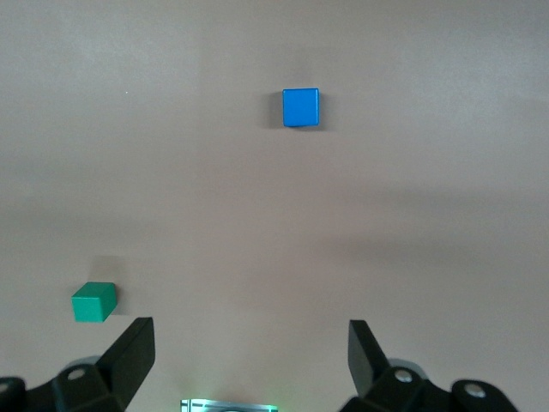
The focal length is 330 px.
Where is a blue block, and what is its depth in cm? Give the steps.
Position in the image: (300, 102)
Edge pixels: (301, 88), (301, 126)
Apparent span = 126 - 88 = 38 px
True span ≈ 5.0 cm
Depth = focal length * true span / apparent span = 330 * 5.0 / 38 = 43.4 cm
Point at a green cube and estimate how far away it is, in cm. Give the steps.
Position in the image: (94, 302)
Edge pixels: (93, 282), (93, 321)
Apparent span = 321 - 282 = 39 px
True span ≈ 6.6 cm
Depth = focal length * true span / apparent span = 330 * 6.6 / 39 = 55.8 cm
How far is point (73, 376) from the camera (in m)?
0.106
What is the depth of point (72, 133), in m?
0.516
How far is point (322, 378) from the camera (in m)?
0.651
